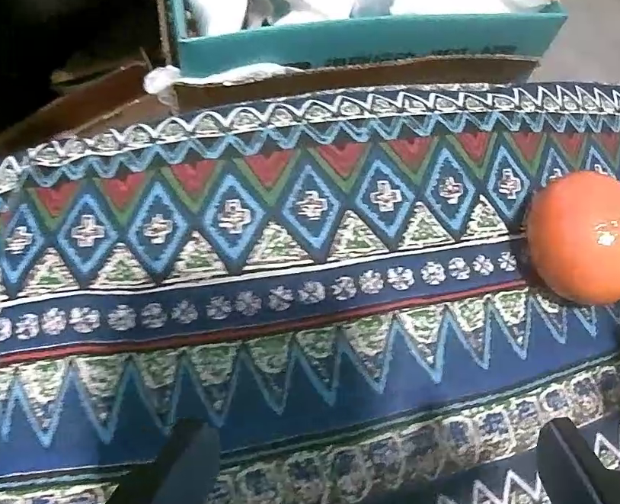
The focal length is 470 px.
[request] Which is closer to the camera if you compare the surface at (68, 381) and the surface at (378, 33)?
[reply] the surface at (68, 381)
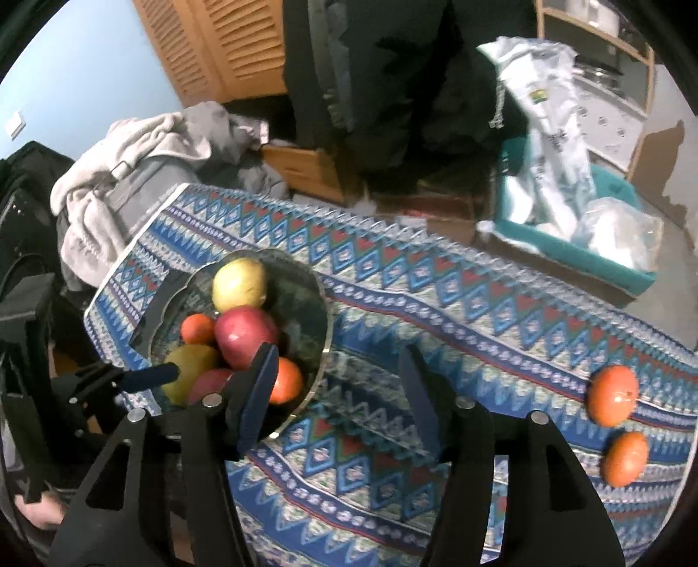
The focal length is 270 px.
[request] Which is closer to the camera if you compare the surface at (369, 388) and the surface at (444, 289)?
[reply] the surface at (369, 388)
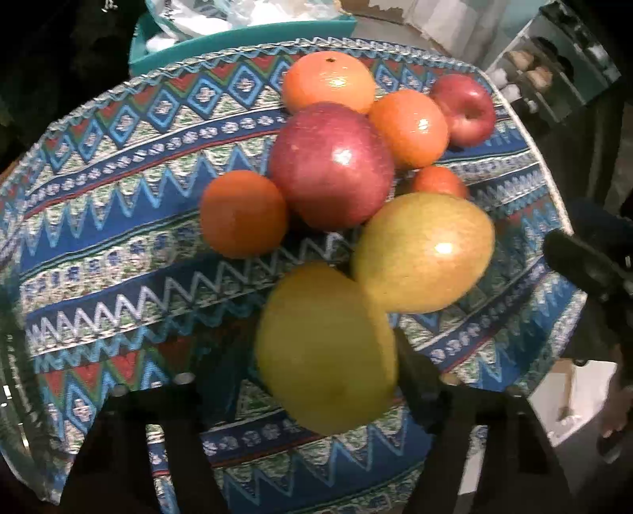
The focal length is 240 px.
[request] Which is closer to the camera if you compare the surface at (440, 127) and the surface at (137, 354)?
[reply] the surface at (137, 354)
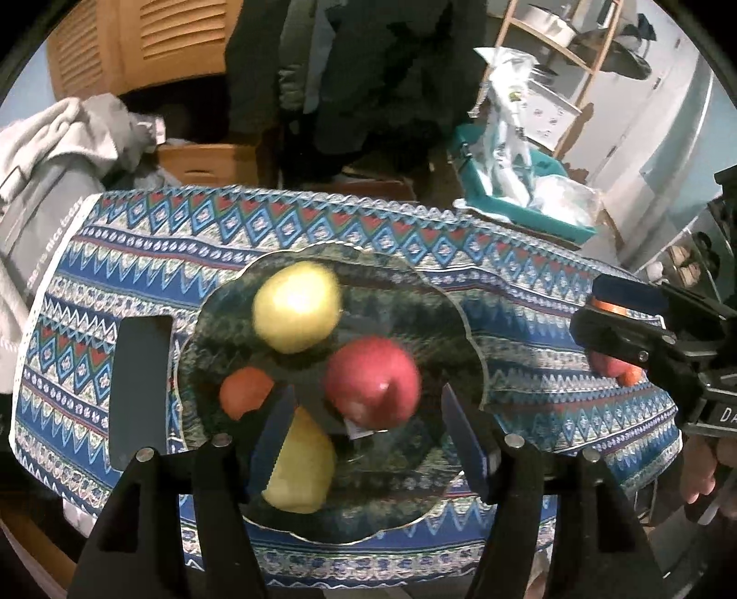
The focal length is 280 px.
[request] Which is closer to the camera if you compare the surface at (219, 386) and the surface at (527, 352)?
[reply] the surface at (219, 386)
